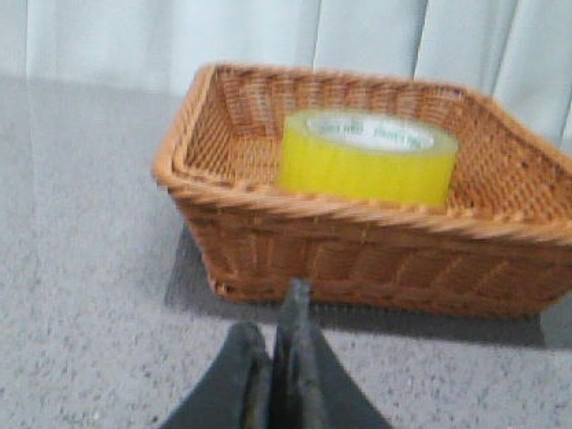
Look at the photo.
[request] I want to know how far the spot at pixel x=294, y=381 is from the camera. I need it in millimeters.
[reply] 98 millimeters.
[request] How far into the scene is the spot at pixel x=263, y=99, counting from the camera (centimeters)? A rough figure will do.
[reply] The camera is 59 centimeters from the spot at pixel x=263, y=99.
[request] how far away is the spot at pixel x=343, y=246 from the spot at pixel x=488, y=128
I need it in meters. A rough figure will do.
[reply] Approximately 0.26 meters.
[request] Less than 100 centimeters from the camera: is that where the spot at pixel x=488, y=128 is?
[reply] yes
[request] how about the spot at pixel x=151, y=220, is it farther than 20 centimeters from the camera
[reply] yes
